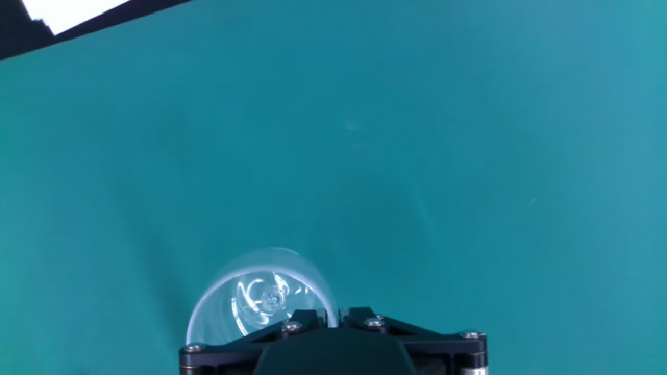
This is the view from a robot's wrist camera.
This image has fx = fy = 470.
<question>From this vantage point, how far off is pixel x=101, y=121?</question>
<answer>Roughly 38.9 centimetres.</answer>
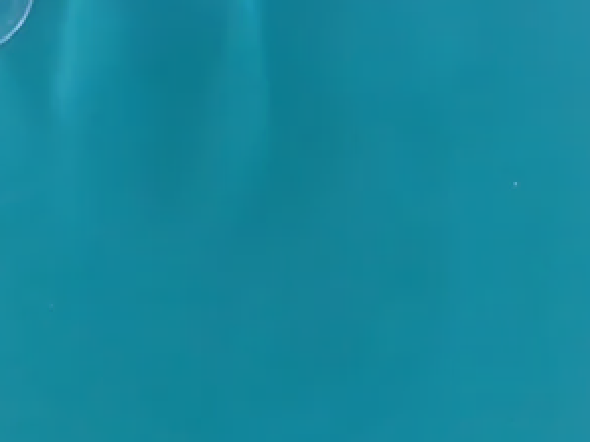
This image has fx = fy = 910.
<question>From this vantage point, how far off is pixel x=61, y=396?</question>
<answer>Roughly 43.9 centimetres.</answer>
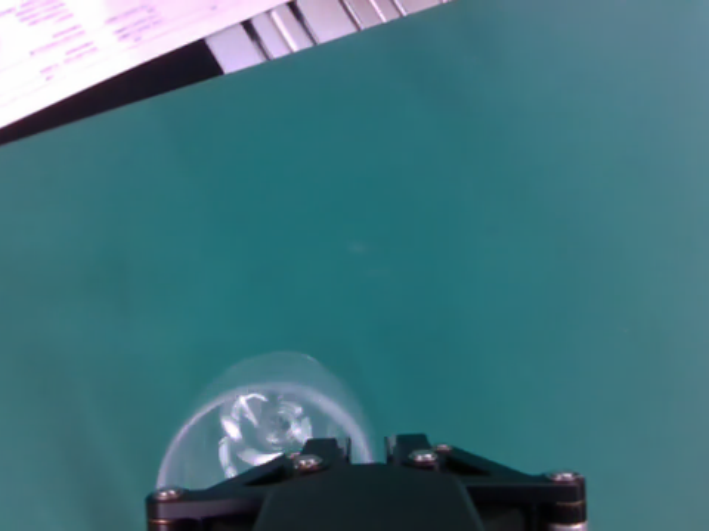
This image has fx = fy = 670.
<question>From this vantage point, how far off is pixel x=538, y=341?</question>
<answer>Roughly 45.6 centimetres.</answer>
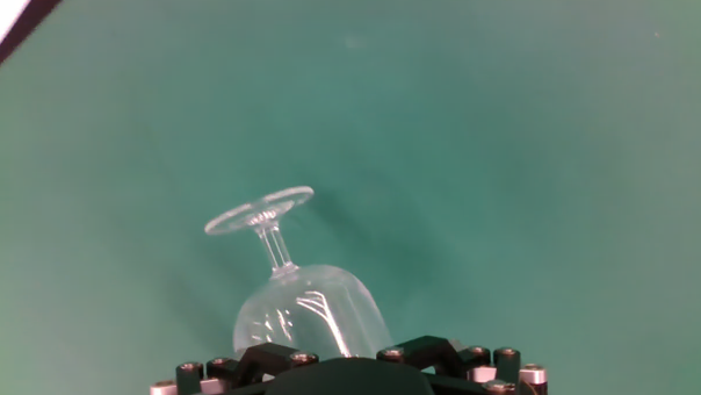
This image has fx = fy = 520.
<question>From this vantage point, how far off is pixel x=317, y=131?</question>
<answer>Roughly 34.7 centimetres.</answer>
